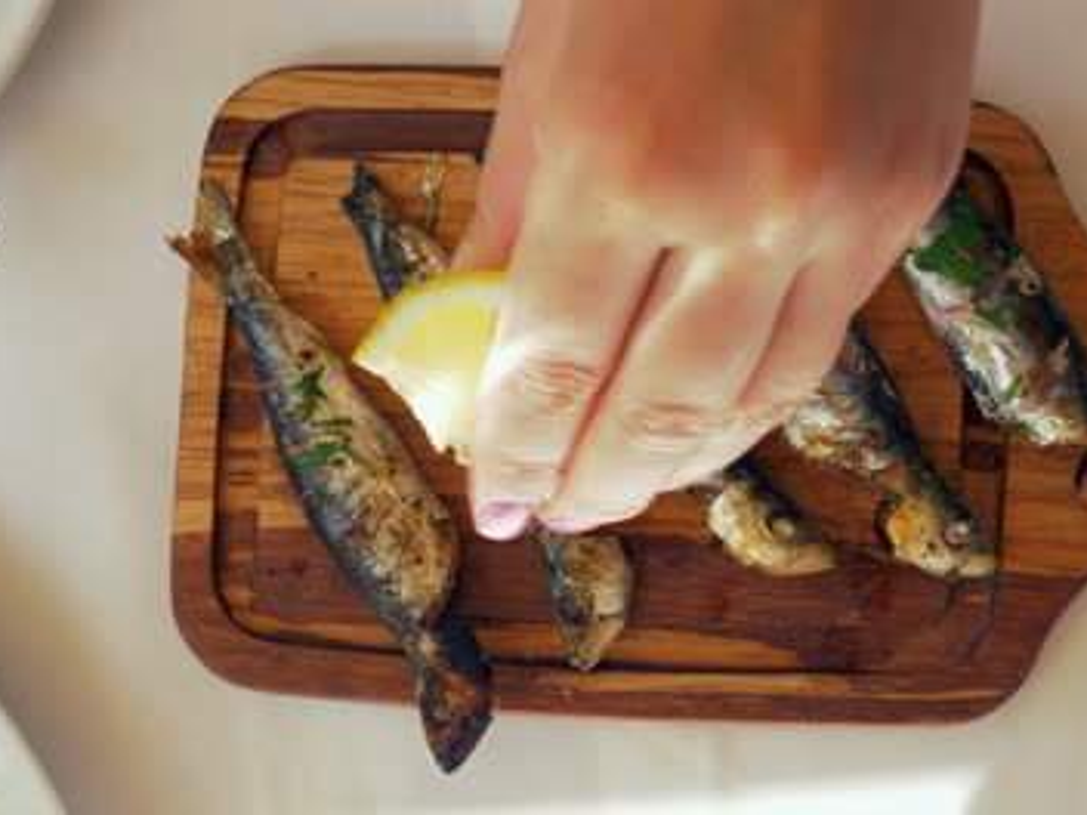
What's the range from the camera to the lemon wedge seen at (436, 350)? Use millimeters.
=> Estimated at 312 mm.
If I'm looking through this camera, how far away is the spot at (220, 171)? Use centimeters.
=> Roughly 43.8 cm.
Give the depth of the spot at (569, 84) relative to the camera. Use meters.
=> Around 0.212 m.
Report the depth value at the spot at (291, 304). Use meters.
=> Roughly 0.436 m from the viewpoint.
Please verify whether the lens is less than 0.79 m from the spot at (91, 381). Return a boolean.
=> True
